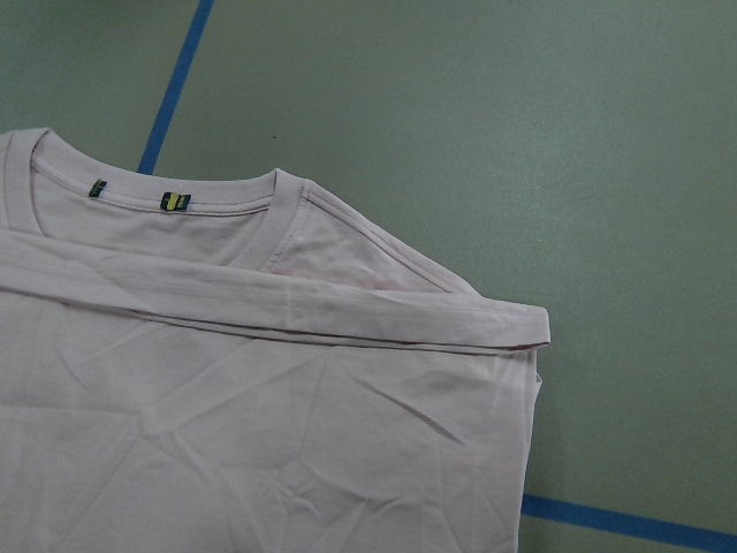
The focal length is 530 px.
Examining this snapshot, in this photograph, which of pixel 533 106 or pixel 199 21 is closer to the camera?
pixel 533 106

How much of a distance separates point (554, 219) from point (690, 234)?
3.18 inches

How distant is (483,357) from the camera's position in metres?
0.294

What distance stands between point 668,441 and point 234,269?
25.5cm

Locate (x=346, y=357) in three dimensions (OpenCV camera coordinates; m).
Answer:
(-0.013, 0.046, 0.295)

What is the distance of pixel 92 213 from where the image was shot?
32.4 cm

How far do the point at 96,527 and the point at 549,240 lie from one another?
11.43 inches

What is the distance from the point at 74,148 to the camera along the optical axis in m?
0.340

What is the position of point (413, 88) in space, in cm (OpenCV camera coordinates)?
(2.9, -12.4, 35.3)

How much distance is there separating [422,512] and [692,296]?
7.69 inches

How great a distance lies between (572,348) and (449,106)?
0.560 ft

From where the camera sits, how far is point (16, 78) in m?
0.358

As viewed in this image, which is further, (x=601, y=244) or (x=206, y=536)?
(x=601, y=244)

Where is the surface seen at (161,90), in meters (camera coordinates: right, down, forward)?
(-0.139, -0.123, 0.354)

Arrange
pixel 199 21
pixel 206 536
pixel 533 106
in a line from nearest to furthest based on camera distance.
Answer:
pixel 206 536, pixel 533 106, pixel 199 21

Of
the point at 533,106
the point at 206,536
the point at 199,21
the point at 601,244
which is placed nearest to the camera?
the point at 206,536

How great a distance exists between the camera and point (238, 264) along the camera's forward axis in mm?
315

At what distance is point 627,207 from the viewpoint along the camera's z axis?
32.4cm

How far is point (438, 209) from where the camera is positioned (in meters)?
0.324

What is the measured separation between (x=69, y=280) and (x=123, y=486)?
122 mm

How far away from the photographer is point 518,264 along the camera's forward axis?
1.027ft

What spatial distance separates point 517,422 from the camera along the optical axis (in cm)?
28.3
